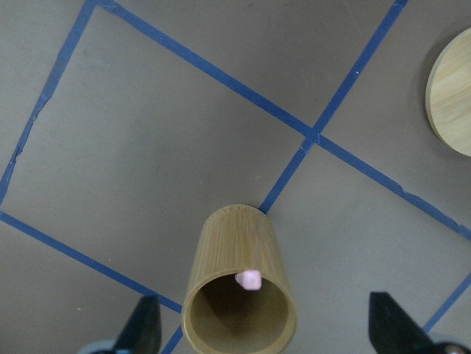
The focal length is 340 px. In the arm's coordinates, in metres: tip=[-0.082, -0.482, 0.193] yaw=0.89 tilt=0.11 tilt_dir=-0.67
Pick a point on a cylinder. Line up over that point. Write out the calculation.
Cylinder: at (228, 318)
Going straight down, the gripper lands at: (248, 195)
Offset right in the picture ≈ -0.021 m
Offset up in the picture ≈ -0.093 m
Picture right, in the arm's axes = (cos(yaw), sin(yaw)) = (cos(0.89), sin(0.89)) = (0.629, 0.777)
Picture up, in the arm's axes = (-sin(yaw), cos(yaw)) = (-0.777, 0.629)
Move = offset right × picture right + offset up × picture up = -0.021 × (0.629, 0.777) + (-0.093) × (-0.777, 0.629) = (0.059, -0.075) m
New position = tip + move = (-0.082, -0.482) + (0.059, -0.075) = (-0.023, -0.557) m
Distance to move = √(0.059² + (-0.075)²) = 0.095 m
Already lined up (within 0.02 m)? 0.095 ≥ 0.02, so no
